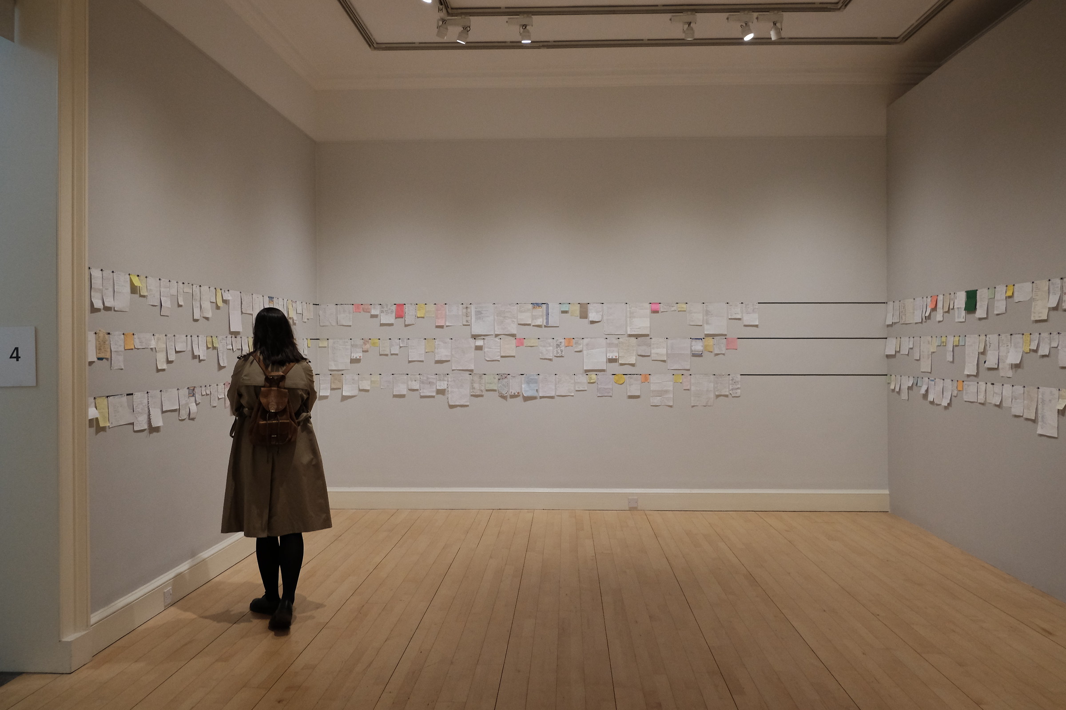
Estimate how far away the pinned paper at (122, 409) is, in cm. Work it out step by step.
Endpoints: (119, 394), (119, 425)
Physical size ≈ 16.5 cm
Size in pixels = 425 − 394 = 31 px
Focal length ≈ 800 px
Depth = focal length × physical size / size in pixels = 800 × 16.5 / 31 = 425.8 cm
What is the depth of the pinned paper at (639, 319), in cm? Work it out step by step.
Endpoints: (638, 302), (638, 335)
Physical size ≈ 30.2 cm
Size in pixels = 335 − 302 = 33 px
Depth = focal length × physical size / size in pixels = 800 × 30.2 / 33 = 732.1 cm
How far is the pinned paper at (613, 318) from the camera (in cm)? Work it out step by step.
Endpoints: (615, 302), (615, 334)
Physical size ≈ 30.3 cm
Size in pixels = 334 − 302 = 32 px
Depth = focal length × physical size / size in pixels = 800 × 30.3 / 32 = 757.5 cm
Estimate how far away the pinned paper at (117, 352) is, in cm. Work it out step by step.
Endpoints: (116, 331), (116, 369)
Physical size ≈ 20.5 cm
Size in pixels = 369 − 331 = 38 px
Depth = focal length × physical size / size in pixels = 800 × 20.5 / 38 = 431.6 cm
